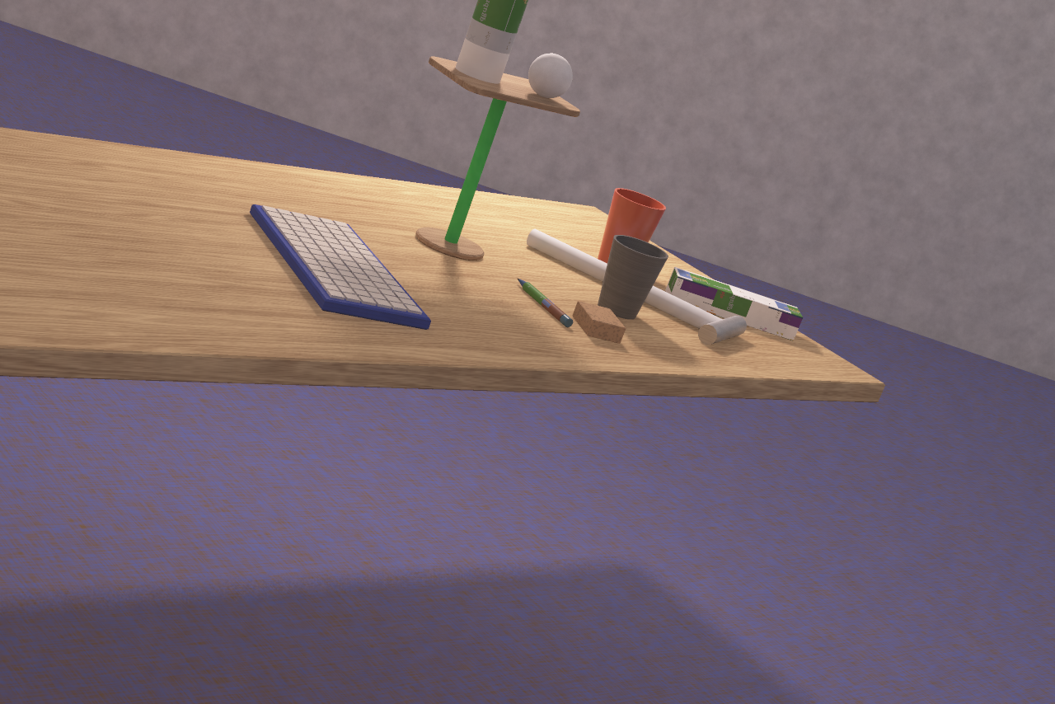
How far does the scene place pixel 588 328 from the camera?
2221 millimetres

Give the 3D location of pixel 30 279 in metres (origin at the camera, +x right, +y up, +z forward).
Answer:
(-0.481, 0.070, 1.753)

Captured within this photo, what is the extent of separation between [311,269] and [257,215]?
0.611ft

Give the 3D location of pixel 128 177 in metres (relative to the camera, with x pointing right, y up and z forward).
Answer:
(-0.479, 0.210, 2.181)

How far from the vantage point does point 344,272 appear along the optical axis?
2065 mm

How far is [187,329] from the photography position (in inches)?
69.84

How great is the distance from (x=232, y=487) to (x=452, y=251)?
805 mm

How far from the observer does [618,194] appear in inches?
100.06

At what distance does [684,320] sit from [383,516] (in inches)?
32.84

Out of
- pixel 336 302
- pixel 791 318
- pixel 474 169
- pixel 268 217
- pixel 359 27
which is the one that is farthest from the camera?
pixel 359 27

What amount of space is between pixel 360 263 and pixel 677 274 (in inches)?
22.27

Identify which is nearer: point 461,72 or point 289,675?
point 461,72

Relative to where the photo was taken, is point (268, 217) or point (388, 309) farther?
point (268, 217)

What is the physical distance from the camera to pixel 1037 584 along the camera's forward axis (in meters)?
3.875

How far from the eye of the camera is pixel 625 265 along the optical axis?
7.620ft

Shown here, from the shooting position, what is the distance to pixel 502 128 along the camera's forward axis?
552.7 centimetres

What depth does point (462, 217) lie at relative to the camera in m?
2.367
